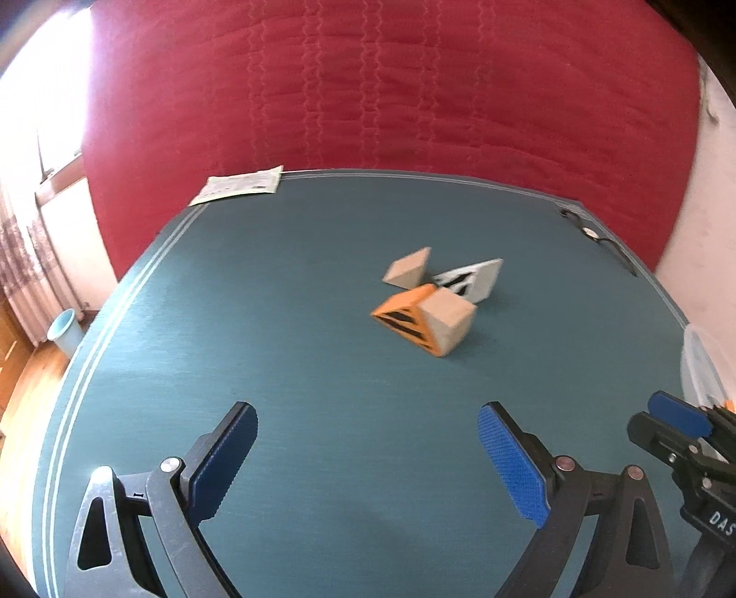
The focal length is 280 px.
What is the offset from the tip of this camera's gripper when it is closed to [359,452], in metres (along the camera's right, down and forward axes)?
(-0.005, 0.033, 0.009)

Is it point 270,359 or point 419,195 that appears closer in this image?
point 270,359

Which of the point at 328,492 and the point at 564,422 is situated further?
the point at 564,422

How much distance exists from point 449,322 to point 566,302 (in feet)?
0.520

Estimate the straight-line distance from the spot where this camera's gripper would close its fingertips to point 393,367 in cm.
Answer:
5.0

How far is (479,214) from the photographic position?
0.346 m

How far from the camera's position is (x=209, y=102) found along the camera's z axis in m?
0.345

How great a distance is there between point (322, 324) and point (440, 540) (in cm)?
15.6

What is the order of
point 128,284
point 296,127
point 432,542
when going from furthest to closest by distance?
point 296,127, point 128,284, point 432,542

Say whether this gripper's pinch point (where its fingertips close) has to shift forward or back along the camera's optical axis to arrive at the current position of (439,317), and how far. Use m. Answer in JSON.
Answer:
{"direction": "forward", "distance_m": 0.041}

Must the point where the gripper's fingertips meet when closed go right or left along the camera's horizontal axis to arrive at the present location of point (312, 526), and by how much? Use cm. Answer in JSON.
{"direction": "left", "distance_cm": 2.7}

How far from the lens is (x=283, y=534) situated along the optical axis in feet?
0.346

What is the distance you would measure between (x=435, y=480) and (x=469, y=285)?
0.444 feet

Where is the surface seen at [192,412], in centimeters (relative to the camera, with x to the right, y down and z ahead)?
(-11.0, 5.5, 14.6)

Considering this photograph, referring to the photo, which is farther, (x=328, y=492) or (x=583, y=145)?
(x=583, y=145)

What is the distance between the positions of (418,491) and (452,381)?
73mm

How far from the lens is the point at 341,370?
17.5 cm

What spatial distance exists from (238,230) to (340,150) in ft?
0.869

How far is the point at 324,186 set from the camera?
38.5cm

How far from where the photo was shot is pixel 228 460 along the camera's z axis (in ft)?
0.265

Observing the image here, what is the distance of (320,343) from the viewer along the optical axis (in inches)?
7.45

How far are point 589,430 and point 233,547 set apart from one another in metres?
0.225

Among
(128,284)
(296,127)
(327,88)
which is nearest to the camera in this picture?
(128,284)

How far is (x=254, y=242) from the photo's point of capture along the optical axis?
27.8 centimetres

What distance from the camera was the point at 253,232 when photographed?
0.956 feet

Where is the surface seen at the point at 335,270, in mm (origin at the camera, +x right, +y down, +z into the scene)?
(-30, -47, 245)

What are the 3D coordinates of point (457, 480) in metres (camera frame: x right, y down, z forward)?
(0.046, 0.082, 0.128)
